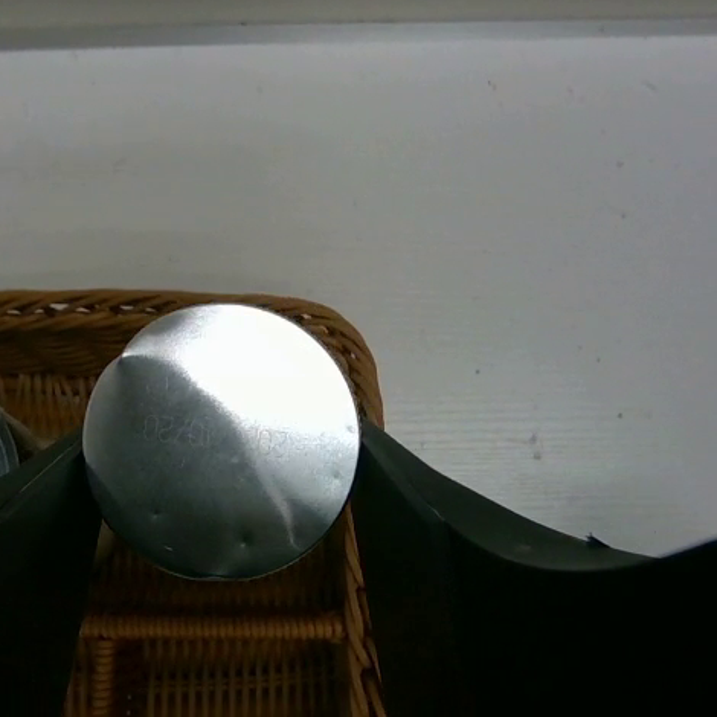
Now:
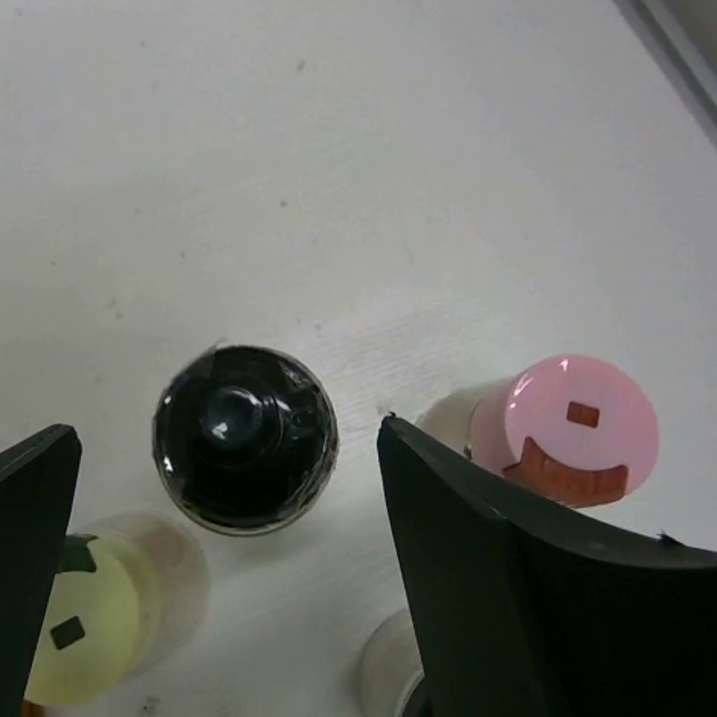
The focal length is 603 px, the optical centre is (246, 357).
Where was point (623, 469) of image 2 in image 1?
out of view
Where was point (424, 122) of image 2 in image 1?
out of view
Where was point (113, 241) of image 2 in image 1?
[548, 372]
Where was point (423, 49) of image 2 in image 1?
out of view
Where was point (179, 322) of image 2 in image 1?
[602, 488]
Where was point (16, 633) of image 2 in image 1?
on the gripper
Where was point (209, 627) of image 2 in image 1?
out of view
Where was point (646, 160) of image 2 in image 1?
out of view
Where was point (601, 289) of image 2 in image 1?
out of view
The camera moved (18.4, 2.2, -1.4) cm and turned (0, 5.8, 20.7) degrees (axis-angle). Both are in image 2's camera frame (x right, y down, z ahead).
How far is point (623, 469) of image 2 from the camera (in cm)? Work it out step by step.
In image 1: out of view, so can't triangulate
Depth ≈ 17.6 cm
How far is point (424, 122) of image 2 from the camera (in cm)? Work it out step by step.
In image 1: out of view, so can't triangulate
Depth ≈ 33.4 cm
